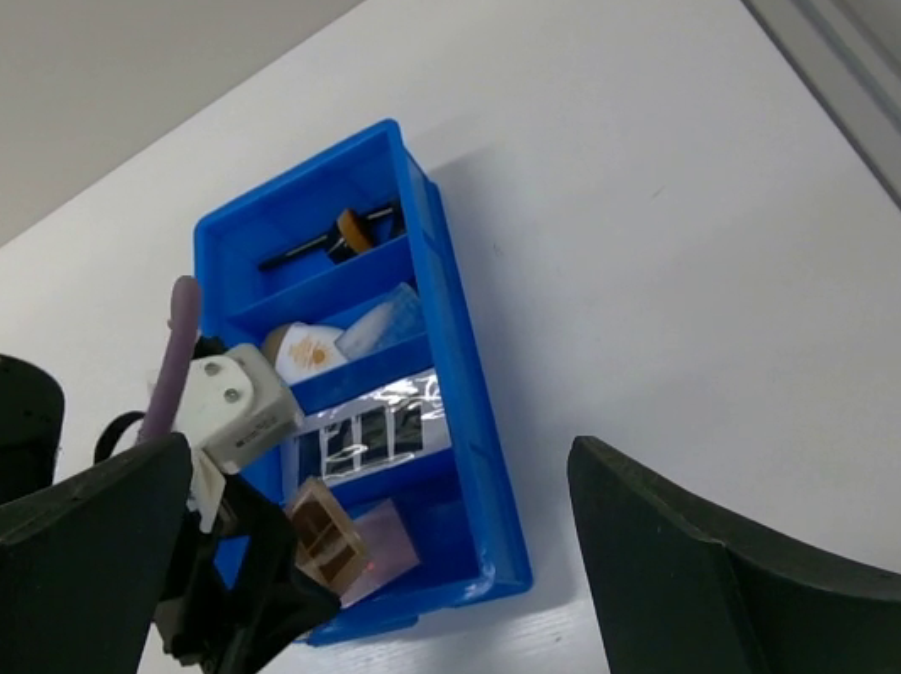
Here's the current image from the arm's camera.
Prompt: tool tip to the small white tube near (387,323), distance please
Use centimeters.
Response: Something like 33.4 centimeters.

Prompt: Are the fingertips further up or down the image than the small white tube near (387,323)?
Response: The fingertips are further down in the image.

